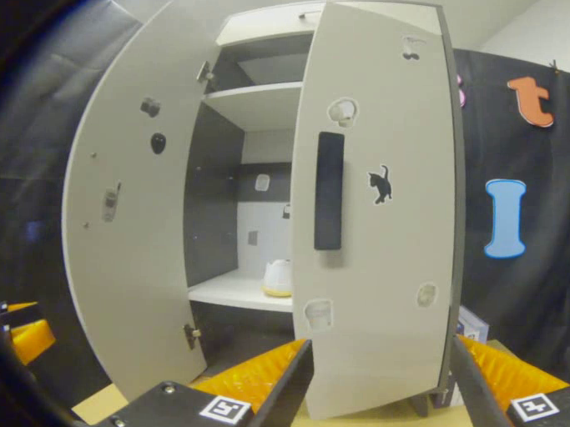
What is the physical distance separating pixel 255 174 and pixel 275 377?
704mm

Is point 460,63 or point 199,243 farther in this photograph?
point 460,63

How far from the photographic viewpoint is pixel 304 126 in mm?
320

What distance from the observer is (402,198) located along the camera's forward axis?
0.344 meters

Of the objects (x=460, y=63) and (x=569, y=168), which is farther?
(x=460, y=63)

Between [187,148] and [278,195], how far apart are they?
33.2cm

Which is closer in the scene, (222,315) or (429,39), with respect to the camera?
(429,39)

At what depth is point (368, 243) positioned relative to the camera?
333 mm

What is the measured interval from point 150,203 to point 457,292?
1.731ft

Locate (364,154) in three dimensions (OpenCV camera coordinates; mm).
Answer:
(101, -90, 336)

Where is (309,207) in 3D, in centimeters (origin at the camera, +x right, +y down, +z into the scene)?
(2.8, -0.8, 31.6)

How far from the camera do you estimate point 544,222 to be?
0.608 m

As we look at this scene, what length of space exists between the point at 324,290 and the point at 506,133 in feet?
3.011

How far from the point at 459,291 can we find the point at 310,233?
278 millimetres

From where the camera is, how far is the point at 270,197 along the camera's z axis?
760 millimetres

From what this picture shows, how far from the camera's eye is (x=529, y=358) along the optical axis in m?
0.619

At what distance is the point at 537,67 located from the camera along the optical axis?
59.7 centimetres

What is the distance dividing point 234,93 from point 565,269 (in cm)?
128.0

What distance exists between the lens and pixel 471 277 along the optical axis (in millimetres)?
724

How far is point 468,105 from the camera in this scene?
74.0cm

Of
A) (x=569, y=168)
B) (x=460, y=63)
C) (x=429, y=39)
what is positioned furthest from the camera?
(x=460, y=63)

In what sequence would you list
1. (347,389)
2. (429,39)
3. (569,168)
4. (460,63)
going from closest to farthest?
(347,389) → (429,39) → (569,168) → (460,63)

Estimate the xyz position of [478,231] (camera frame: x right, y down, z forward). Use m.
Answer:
(0.635, 0.062, 0.718)
